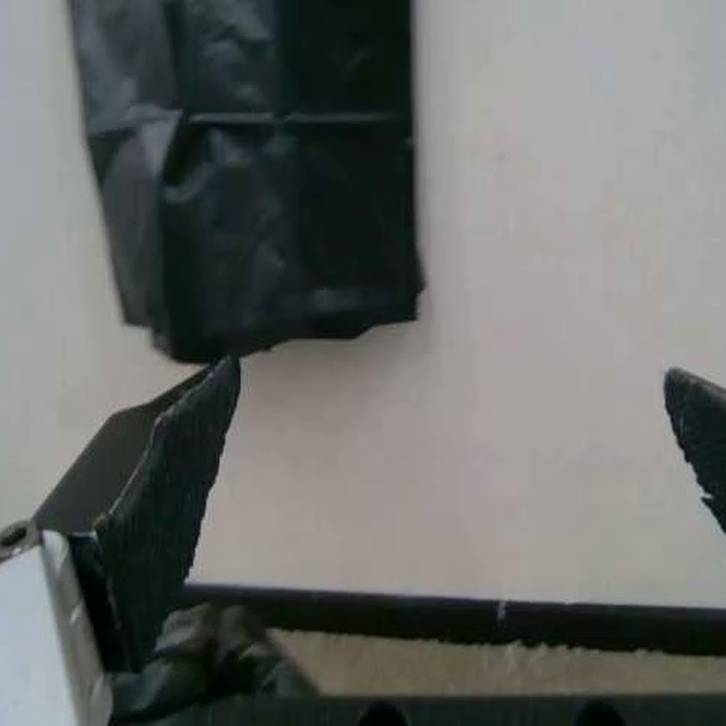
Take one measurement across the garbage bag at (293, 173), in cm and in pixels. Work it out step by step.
Actual size ≈ 26.5 cm
Edge pixels: (97, 182), (413, 169)
Apparent size = √((413 − 97)² + (182 − 169)²) = 316 px
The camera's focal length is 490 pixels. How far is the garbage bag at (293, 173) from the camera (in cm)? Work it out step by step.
Distance from the camera = focal length × actual size ÷ apparent size = 490 × 26.5 ÷ 316 = 41.1 cm
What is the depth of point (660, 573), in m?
0.553
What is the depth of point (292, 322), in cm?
42.5
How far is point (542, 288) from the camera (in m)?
0.457
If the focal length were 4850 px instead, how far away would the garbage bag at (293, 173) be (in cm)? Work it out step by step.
Distance from the camera = focal length × actual size ÷ apparent size = 4850 × 26.5 ÷ 316 = 406.7 cm
